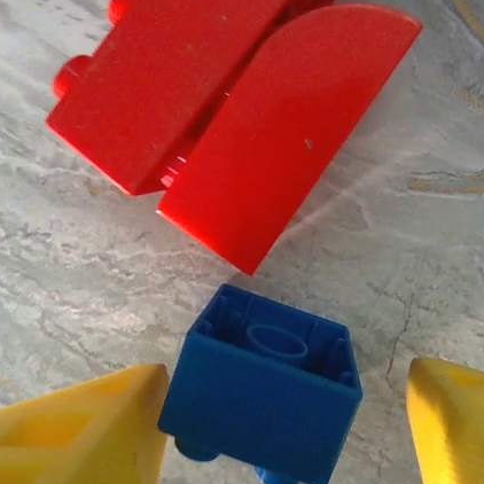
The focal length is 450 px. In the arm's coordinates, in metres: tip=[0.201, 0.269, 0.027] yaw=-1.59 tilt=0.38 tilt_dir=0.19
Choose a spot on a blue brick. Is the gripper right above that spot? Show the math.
Blue brick: at (266, 391)
Where the gripper would land: (289, 383)
Error right in the picture ≈ -0.002 m
Error up in the picture ≈ 0.008 m
Picture right, in the arm's axes = (cos(yaw), sin(yaw)) = (cos(-1.59), sin(-1.59)) = (-0.019, -1.000)
Picture up, in the arm's axes = (-sin(yaw), cos(yaw)) = (1.000, -0.019)
Move = error right × picture right + error up × picture up = -0.002 × (-0.019, -1.000) + 0.008 × (1.000, -0.019) = (0.008, 0.002) m
Goal = tip + move = (0.201, 0.269) + (0.008, 0.002) = (0.209, 0.271) m
Length of the move = √(0.008² + 0.002²) = 0.008 m
Lined up (within 0.02 m)? 0.008 < 0.02, so yes
